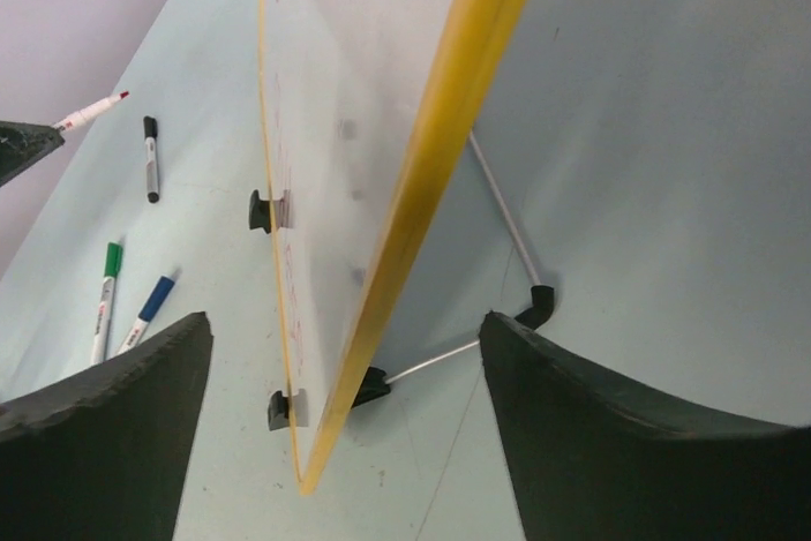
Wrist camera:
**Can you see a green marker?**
Yep

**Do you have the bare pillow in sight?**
Nope

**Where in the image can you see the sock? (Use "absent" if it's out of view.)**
absent

